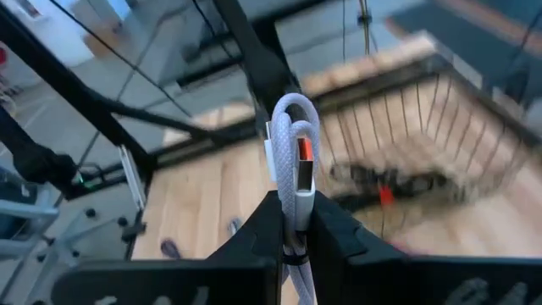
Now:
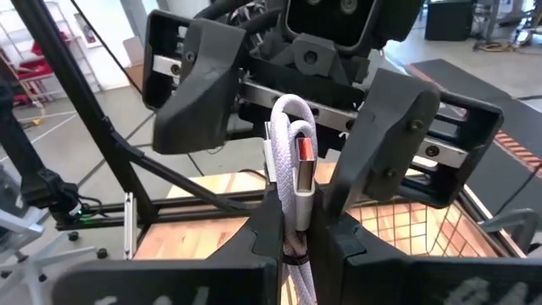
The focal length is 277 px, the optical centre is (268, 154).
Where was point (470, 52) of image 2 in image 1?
out of view
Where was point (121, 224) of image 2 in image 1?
[124, 180]
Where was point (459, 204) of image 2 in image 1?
[449, 78]
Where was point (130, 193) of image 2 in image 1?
[122, 146]
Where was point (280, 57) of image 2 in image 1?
out of view
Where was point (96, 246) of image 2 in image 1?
[115, 216]
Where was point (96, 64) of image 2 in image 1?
[51, 41]
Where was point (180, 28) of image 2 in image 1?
out of view
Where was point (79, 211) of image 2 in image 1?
[80, 179]
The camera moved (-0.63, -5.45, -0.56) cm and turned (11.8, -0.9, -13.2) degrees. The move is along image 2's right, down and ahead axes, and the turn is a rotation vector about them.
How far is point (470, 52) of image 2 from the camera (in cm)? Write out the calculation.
Same point in image 1: out of view, so can't triangulate
Estimated depth ≈ 382.0 cm
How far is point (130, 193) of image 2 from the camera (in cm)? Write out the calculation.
Same point in image 1: (122, 146)
Lens distortion: small
With the camera's turn undone = (122, 146) rotated by (-11.8, 0.9, 13.2) degrees = (126, 170)
Disparity in y = 170 − 193 = -23 px
Pixels from centre = 170 − 154 = 16 px
Depth = (focal length × move down − pixels from centre × move ahead) ÷ disparity = (277 × (-5.45) − 16 × (-0.56)) ÷ (-23) = (-1509.65 − (-8.96)) ÷ (-23) = -1500.69 ÷ (-23) = 65.2 cm
